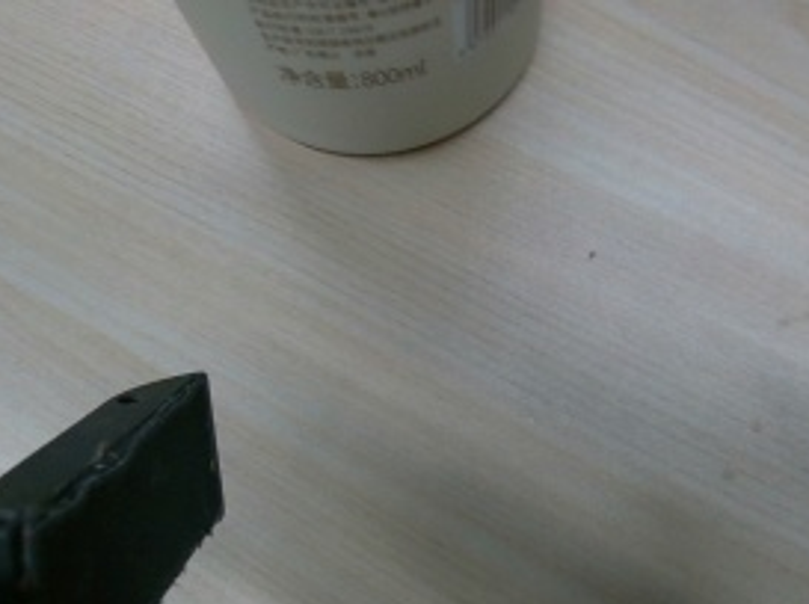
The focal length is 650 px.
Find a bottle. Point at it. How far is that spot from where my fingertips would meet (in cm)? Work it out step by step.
Where the fingertips would meet: pixel (524, 392), depth ≈ 11.2 cm
Bottle: pixel (365, 75), depth ≈ 12.1 cm
Ahead = object depth - fingertip depth = 12.1 - 11.2 = 0.9 cm
Right of the fingertips ≈ -2.9 cm
Down from the fingertips ≈ -5.9 cm
Total distance = √(ahead² + right² + down²) = √(0.9² + (-2.9)² + (-5.9)²) = 6.6 cm
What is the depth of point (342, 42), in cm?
11.3
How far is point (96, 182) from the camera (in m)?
0.148
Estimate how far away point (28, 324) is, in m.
0.139
